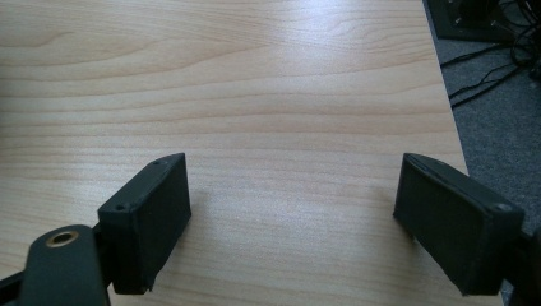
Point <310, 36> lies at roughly 0.15 m from the camera.
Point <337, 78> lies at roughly 0.13 m from the camera.
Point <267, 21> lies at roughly 0.16 m from the camera.
